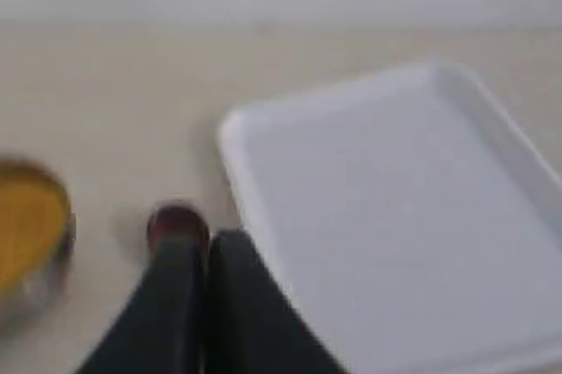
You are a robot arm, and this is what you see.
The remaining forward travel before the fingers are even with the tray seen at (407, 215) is 36.7 centimetres.
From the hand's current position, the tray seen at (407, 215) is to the right.
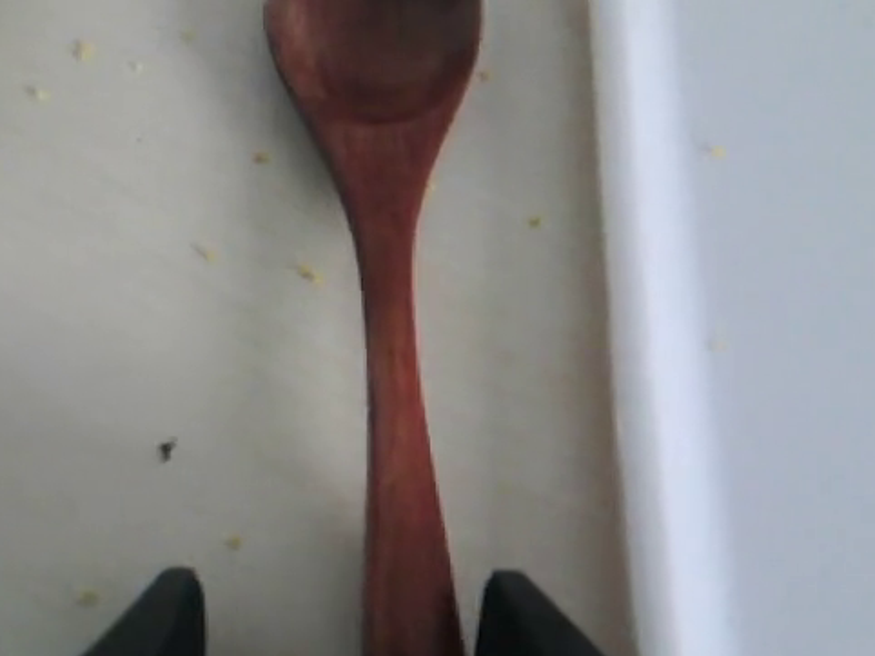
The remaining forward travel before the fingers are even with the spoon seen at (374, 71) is 6.9 centimetres.
